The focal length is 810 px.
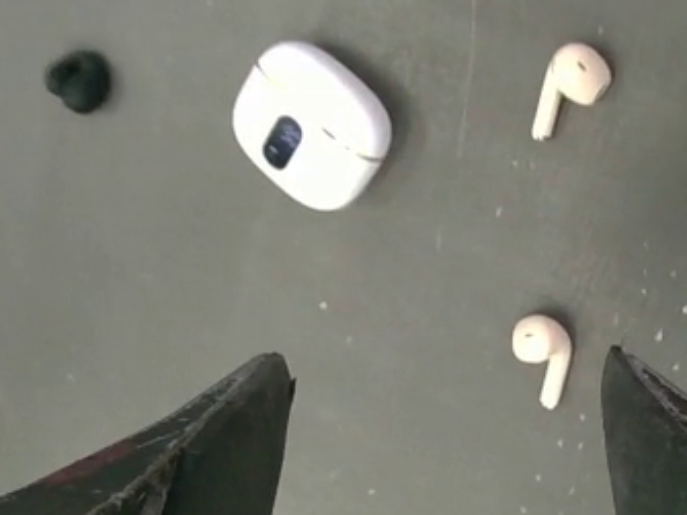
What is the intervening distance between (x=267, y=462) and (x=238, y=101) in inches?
6.66

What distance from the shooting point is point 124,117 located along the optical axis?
1.092ft

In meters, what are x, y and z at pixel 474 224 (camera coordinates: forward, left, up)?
(0.263, -0.043, 0.011)

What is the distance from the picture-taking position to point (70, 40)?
33.9 centimetres

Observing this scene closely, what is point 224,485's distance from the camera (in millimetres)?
110

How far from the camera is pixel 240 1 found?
293mm

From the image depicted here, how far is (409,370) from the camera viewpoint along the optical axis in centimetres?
28.7

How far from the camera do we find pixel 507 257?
10.19 inches

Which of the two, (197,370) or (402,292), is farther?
(197,370)

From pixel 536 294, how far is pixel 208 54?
149mm

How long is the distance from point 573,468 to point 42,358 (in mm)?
248

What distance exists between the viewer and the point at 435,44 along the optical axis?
10.15 inches

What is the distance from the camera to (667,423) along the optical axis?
0.102 meters

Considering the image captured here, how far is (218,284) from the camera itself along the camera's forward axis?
0.325 metres

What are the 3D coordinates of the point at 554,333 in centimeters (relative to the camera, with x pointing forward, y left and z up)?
(24.7, -6.6, -2.4)

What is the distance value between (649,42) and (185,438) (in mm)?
182

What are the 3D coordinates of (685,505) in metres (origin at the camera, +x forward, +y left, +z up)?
(0.090, -0.040, -0.030)

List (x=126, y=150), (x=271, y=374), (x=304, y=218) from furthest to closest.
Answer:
(x=126, y=150) > (x=304, y=218) > (x=271, y=374)

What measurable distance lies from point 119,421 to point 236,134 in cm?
15.5

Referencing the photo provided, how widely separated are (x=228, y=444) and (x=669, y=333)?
168 mm

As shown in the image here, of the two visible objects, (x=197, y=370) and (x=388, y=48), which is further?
(x=197, y=370)

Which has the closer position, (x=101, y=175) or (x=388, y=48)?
(x=388, y=48)

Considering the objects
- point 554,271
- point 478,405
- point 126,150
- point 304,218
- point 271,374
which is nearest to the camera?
point 271,374
